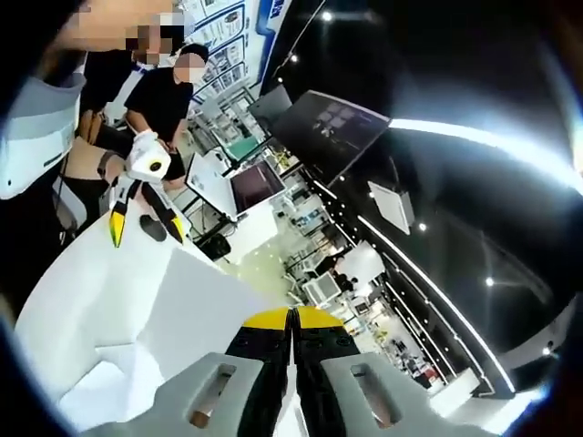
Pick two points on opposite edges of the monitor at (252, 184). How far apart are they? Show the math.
Actual size ≈ 21.1 cm
Edges: (234, 195), (275, 173)
Size in pixels = √((275 - 234)² + (195 - 173)²) = 47 px
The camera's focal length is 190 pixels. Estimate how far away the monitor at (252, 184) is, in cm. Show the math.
Depth = focal length · actual size / size in pixels = 190 · 21.1 / 47 = 85.3 cm
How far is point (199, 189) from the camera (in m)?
0.618
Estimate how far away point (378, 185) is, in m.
3.073
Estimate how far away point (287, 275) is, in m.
4.040
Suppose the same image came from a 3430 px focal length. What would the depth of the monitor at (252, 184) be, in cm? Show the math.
Depth = focal length · actual size / size in pixels = 3430 · 21.1 / 47 = 1539.9 cm
